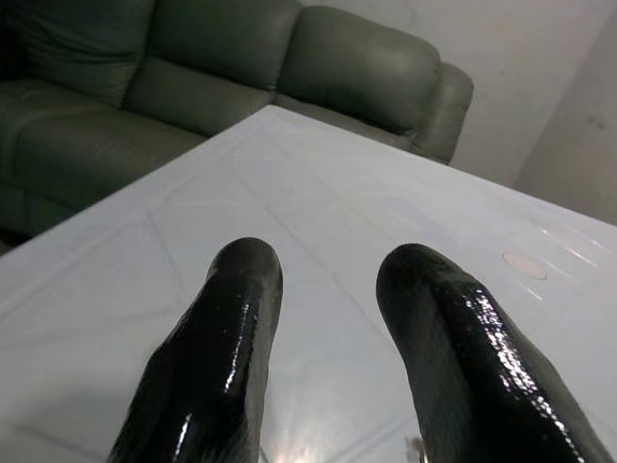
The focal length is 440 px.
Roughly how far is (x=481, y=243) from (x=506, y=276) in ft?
0.223

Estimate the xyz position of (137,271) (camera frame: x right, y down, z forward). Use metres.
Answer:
(-0.101, 0.024, 0.261)

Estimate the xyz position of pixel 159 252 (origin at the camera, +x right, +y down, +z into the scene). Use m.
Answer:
(-0.096, 0.014, 0.286)

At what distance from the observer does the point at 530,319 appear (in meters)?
0.376

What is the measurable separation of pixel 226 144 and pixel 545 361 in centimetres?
50.6

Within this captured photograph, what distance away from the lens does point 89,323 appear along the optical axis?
21.4 centimetres

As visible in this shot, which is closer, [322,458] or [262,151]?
[322,458]

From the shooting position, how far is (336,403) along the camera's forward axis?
0.221m

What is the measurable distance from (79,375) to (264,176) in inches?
12.58

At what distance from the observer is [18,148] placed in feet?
3.591

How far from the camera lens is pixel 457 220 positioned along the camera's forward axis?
0.559 meters

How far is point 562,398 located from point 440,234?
1.469 ft

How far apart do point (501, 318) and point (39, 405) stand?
0.571 ft

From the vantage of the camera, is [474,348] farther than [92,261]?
No

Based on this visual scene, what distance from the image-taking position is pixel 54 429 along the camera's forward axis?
162 mm

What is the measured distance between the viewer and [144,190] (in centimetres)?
35.7

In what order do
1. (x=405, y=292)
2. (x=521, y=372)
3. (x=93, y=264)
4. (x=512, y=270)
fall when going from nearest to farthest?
(x=521, y=372), (x=405, y=292), (x=93, y=264), (x=512, y=270)

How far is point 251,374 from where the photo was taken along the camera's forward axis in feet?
0.210

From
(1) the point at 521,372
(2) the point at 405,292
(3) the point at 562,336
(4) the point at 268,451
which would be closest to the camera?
(1) the point at 521,372

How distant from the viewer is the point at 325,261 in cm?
35.0

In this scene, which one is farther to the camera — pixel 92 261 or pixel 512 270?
pixel 512 270

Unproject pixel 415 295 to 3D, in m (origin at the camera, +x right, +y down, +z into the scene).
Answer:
(0.021, 0.013, 0.087)

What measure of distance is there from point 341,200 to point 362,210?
25mm
